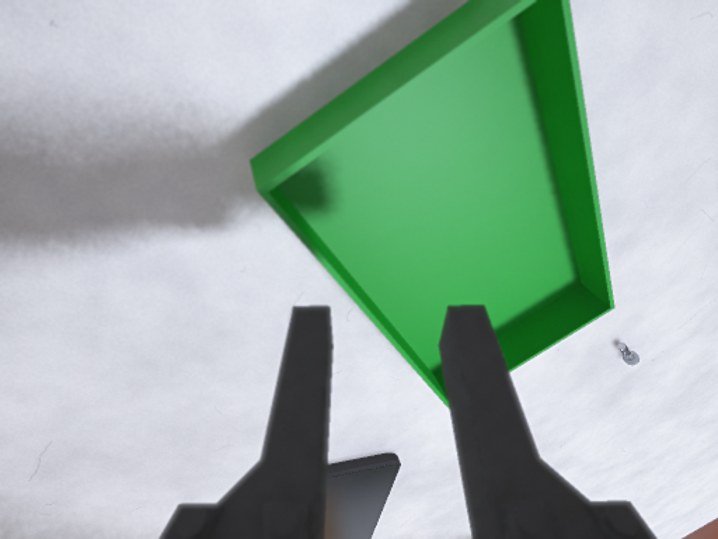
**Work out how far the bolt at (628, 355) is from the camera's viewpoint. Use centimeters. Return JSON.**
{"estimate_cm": 27.1}

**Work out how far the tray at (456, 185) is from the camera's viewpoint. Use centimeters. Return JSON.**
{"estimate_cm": 15.5}

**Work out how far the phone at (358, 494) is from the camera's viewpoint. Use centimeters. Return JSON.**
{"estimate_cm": 26.9}

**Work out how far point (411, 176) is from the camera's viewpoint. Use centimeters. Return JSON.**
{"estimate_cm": 14.6}

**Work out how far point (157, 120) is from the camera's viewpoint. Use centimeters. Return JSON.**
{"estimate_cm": 11.5}

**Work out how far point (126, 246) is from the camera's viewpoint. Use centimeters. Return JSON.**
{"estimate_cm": 13.4}

